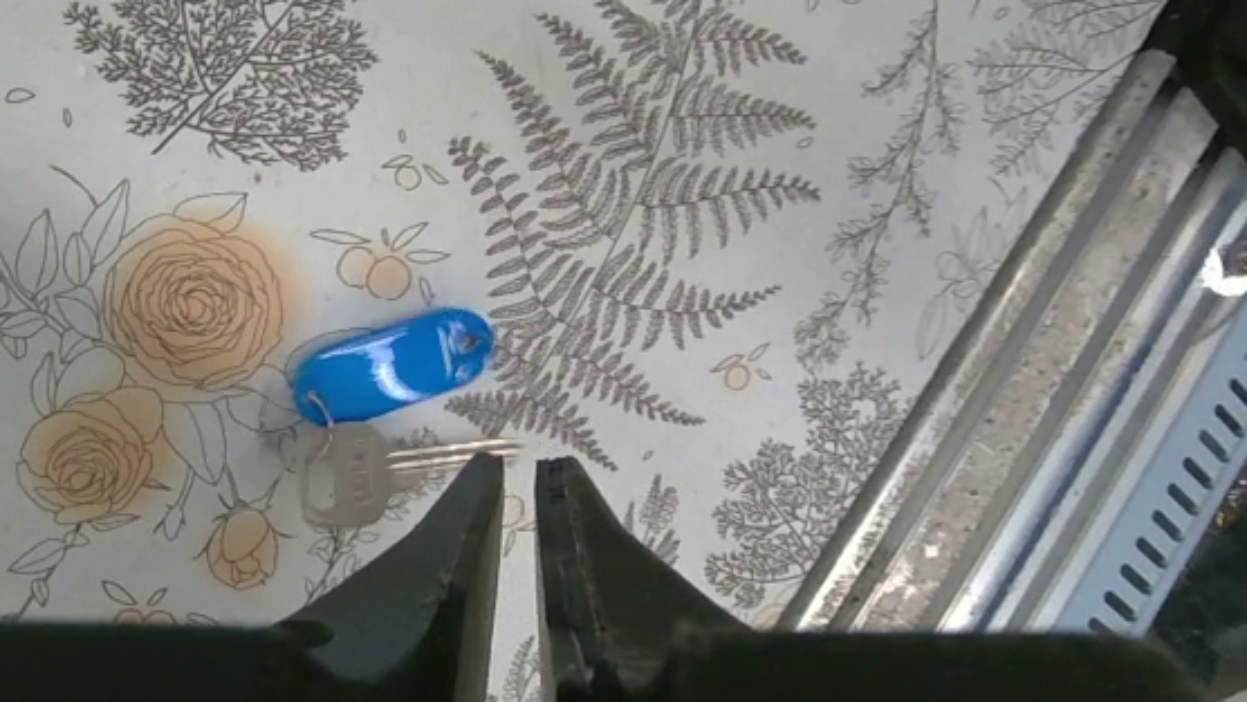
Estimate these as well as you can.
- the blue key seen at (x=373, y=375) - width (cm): 2
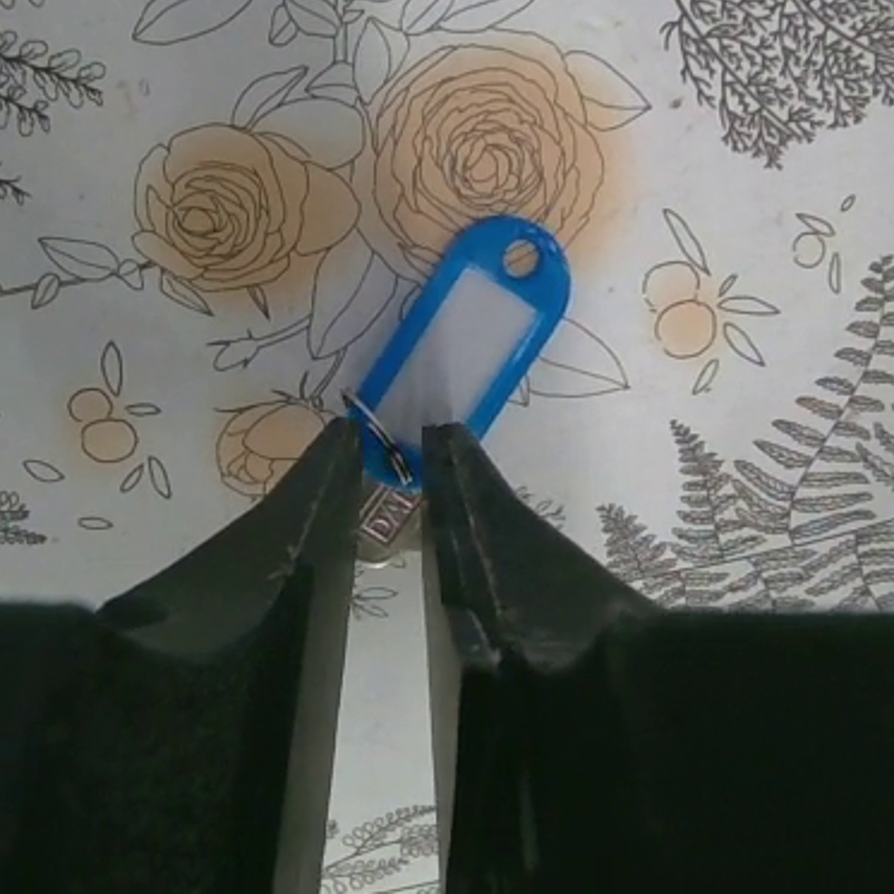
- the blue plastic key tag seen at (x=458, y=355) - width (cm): 2
